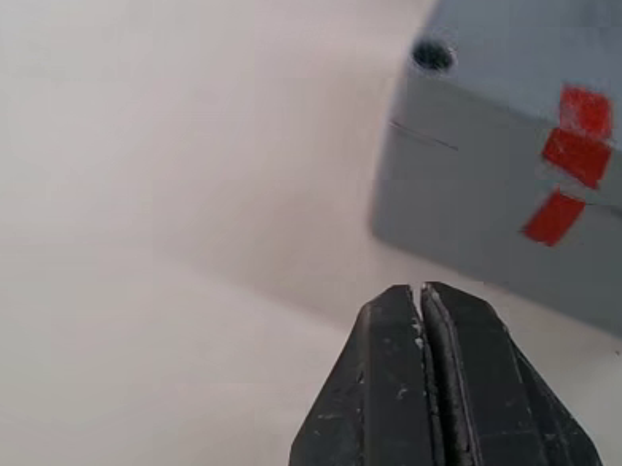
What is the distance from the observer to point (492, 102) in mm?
100

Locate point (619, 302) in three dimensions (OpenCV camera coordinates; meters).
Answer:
(0.064, 0.014, 0.125)

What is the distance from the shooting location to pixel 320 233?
0.478ft

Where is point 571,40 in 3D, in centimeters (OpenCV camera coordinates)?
(4.6, -3.4, 10.8)

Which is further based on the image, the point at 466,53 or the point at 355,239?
the point at 355,239

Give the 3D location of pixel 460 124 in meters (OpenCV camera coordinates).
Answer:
(0.026, -0.019, 0.107)

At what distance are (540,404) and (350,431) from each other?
0.021 meters

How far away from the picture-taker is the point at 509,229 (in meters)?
0.122

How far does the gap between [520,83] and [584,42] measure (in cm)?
1.8

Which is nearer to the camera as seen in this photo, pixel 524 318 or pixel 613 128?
pixel 613 128

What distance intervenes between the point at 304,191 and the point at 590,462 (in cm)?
10.0

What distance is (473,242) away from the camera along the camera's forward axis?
130mm

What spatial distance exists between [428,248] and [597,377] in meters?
0.046

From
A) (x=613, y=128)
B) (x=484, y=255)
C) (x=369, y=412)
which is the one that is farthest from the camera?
(x=484, y=255)

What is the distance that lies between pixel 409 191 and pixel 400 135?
0.048 feet

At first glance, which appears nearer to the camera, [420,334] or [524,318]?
[420,334]

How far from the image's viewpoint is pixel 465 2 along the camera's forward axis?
0.111 m

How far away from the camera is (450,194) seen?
0.398 ft

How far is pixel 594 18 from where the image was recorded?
0.368 feet

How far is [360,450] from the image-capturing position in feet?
0.200

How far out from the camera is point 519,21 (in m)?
0.110

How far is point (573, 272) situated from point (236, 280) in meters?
0.071

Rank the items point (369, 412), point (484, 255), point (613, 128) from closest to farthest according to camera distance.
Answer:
point (369, 412), point (613, 128), point (484, 255)
